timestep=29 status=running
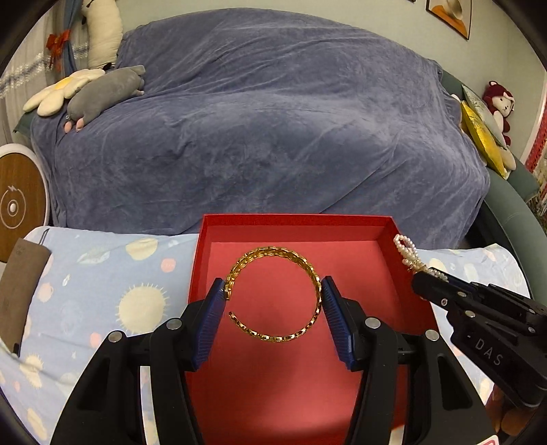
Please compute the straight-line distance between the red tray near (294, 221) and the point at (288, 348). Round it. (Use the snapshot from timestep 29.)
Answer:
About 14 cm
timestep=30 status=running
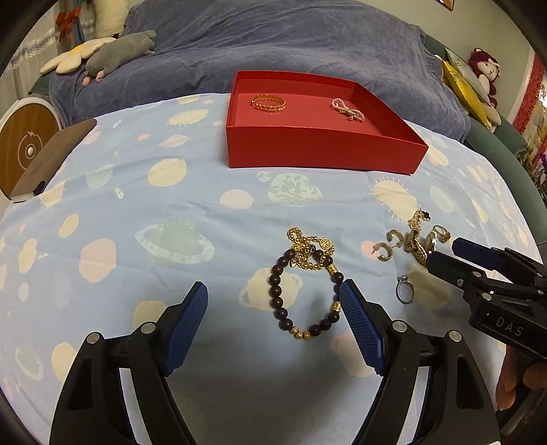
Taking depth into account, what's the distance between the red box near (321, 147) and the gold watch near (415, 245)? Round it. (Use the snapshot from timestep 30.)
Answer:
About 13 cm
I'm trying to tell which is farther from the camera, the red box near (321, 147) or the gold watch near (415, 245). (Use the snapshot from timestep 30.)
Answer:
The red box
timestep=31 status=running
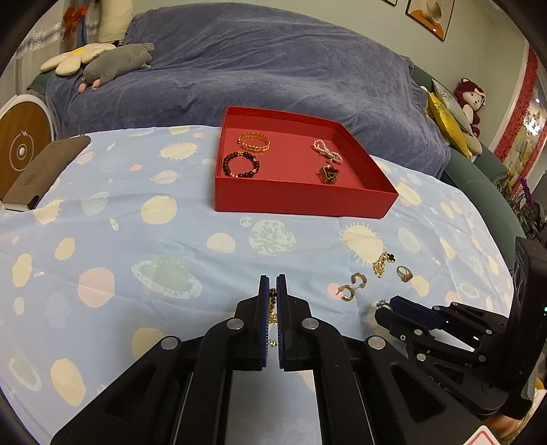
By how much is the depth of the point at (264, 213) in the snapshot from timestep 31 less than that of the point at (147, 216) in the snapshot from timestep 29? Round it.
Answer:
46 cm
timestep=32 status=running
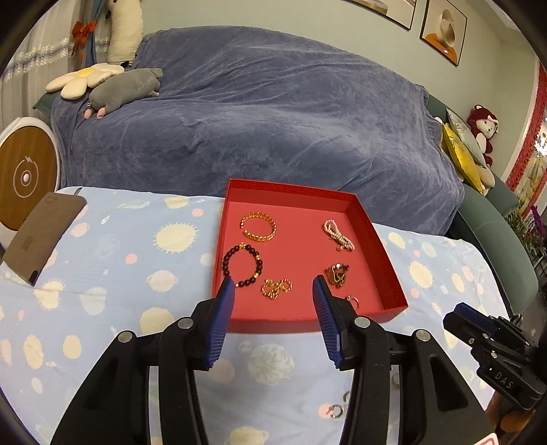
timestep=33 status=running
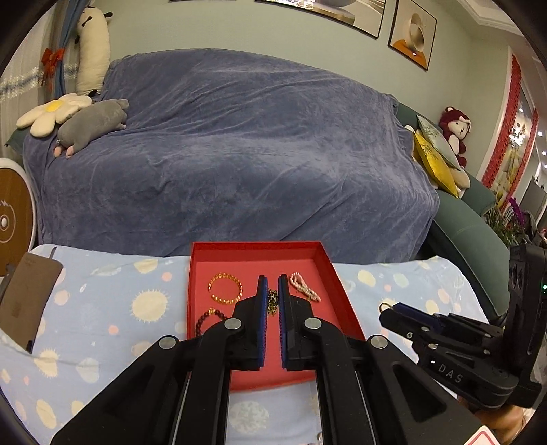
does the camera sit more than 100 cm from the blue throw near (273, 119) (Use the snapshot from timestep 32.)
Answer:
No
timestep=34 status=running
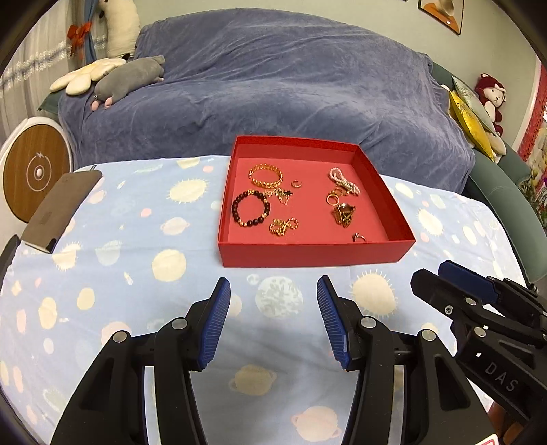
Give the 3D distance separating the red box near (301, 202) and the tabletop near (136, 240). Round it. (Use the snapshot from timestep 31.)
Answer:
About 19 cm
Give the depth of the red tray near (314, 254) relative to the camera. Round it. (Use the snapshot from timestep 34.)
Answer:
About 23 cm
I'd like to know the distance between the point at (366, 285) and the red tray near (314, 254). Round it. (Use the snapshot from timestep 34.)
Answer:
About 8 cm
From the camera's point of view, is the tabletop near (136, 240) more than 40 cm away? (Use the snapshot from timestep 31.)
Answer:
No
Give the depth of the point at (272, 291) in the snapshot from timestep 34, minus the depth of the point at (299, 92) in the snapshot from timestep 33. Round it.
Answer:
-78 cm
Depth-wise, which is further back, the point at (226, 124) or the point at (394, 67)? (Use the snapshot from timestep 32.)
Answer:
The point at (394, 67)
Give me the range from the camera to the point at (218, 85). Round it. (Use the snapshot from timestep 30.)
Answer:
About 63 cm
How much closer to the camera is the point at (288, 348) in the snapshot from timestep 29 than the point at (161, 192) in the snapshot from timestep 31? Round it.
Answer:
5 cm
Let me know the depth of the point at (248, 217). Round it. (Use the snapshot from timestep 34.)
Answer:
About 29 cm
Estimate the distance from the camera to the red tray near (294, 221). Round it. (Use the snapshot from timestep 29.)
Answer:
About 25 cm
